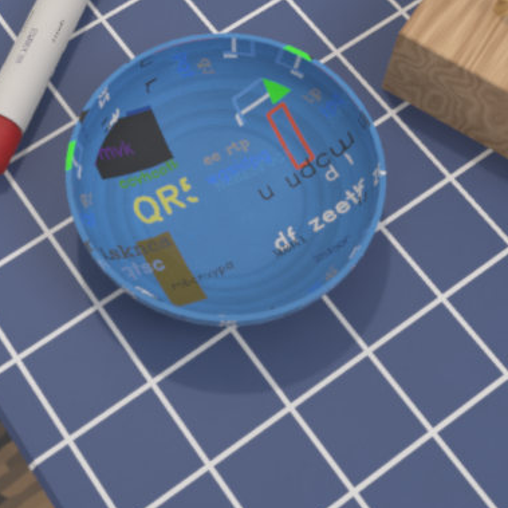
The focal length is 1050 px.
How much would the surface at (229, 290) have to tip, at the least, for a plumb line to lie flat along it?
62 deg.
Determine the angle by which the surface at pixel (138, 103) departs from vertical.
45 deg.
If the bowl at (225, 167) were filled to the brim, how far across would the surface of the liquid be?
8 cm.
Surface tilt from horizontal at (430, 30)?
0 deg.
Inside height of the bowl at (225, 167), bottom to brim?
2 cm.
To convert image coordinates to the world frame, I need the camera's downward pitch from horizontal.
68 deg.
